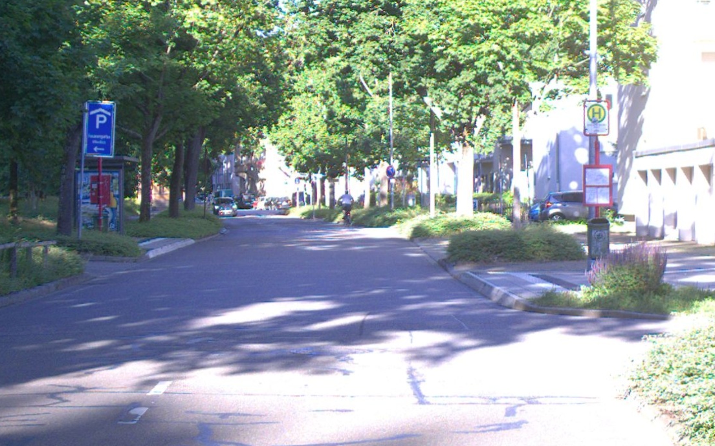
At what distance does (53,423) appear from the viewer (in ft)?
47.9

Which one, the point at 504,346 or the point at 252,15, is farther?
the point at 252,15

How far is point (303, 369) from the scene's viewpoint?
745 inches

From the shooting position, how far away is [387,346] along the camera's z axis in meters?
21.0

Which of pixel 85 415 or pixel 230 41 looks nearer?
pixel 85 415

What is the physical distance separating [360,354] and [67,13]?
72.1 ft

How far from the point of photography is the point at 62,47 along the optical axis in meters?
41.8

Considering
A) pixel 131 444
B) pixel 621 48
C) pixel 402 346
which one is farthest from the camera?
pixel 621 48

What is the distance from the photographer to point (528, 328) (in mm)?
24412

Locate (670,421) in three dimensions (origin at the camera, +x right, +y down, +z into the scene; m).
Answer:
(2.07, 1.31, 14.72)

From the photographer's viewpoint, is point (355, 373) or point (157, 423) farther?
point (355, 373)

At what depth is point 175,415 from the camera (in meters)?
15.2

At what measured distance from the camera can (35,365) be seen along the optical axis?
19.8 meters

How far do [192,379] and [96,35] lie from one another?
2474cm

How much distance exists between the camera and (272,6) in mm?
73377

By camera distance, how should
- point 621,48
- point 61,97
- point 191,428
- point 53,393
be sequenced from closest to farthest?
point 191,428
point 53,393
point 61,97
point 621,48

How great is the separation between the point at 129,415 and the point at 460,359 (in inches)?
211

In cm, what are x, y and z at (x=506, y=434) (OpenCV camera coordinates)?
(94, 132, 1396)

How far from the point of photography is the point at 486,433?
14.1 meters

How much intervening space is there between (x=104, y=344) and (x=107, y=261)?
2064cm

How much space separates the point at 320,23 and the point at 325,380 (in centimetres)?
4970

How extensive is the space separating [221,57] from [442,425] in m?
61.5

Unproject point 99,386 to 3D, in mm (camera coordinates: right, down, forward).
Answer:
(-2051, 1295, 17678)
